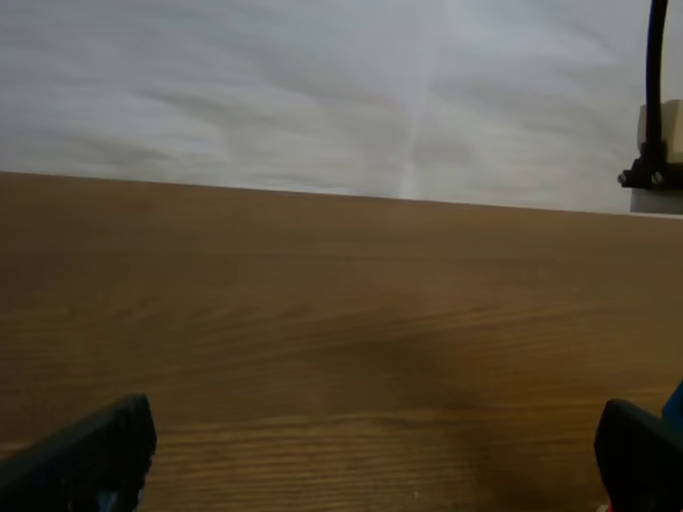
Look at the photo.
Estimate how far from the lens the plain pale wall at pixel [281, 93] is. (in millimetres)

568 millimetres

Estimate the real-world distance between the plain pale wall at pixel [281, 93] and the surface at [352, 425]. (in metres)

0.413 metres

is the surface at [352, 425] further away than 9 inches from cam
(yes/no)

yes

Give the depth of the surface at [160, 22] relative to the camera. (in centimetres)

50.6 centimetres

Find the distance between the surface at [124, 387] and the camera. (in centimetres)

31.6 centimetres

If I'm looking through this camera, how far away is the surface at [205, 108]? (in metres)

0.562 metres

